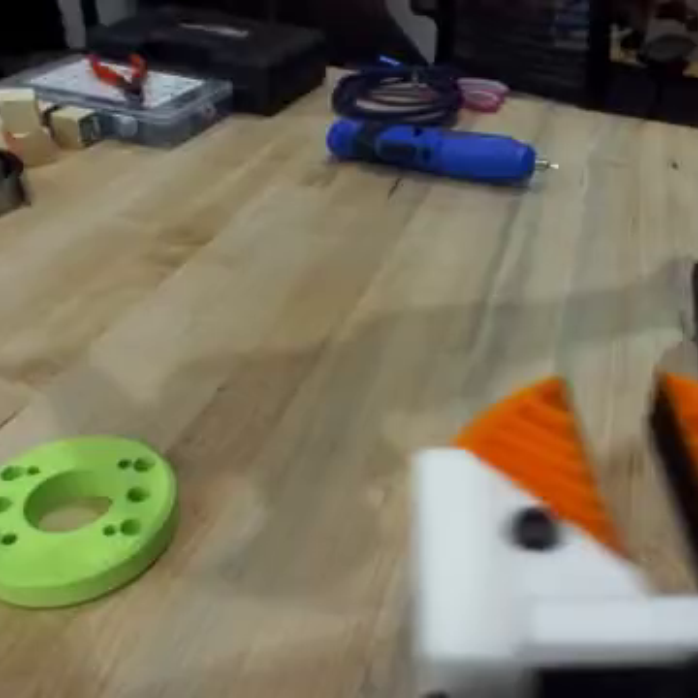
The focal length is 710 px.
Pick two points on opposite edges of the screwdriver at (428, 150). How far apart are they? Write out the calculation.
True size ≈ 24.0 cm
Edges: (327, 139), (555, 165)
Size in pixels = sqrt((555 - 327)^2 + (165 - 139)^2) = 229 px
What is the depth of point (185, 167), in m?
0.663
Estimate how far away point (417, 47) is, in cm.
180.8
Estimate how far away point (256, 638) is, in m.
0.295
